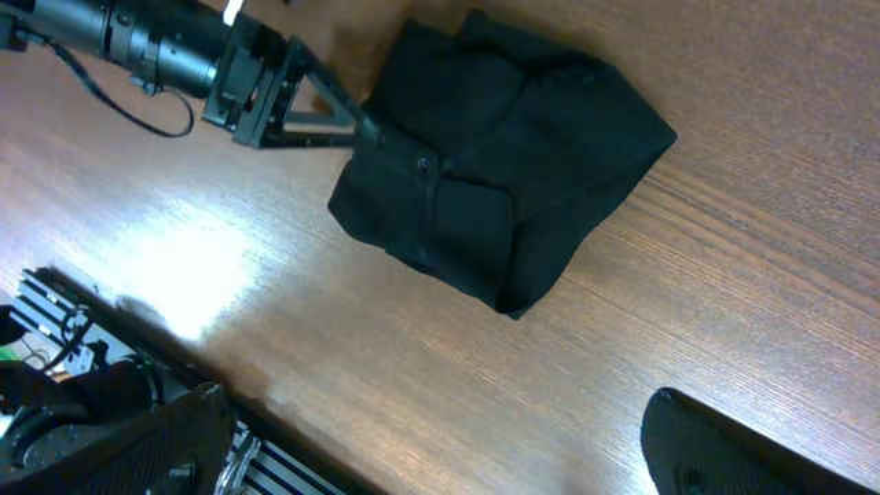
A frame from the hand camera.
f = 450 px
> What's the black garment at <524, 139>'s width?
0.200 metres
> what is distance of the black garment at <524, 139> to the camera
0.318 metres
